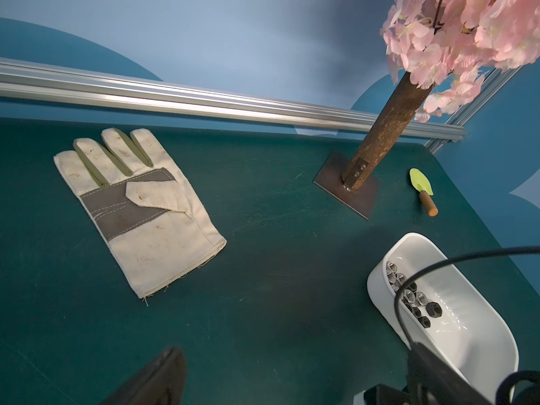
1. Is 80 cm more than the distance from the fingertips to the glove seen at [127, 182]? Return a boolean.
True
